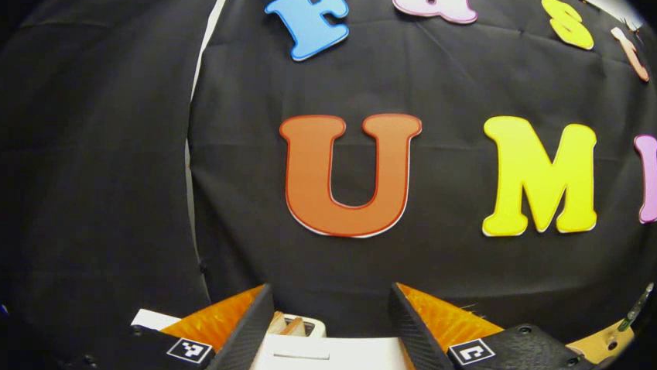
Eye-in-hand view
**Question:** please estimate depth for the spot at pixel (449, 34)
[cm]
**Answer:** 43.2

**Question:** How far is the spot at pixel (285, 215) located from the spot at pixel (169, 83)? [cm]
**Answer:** 51.1

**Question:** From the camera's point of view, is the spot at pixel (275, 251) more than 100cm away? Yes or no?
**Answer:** No

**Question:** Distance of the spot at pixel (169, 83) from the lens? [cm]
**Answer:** 50.5

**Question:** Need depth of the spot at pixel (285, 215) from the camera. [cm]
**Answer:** 54.6

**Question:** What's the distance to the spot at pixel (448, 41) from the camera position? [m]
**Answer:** 0.437

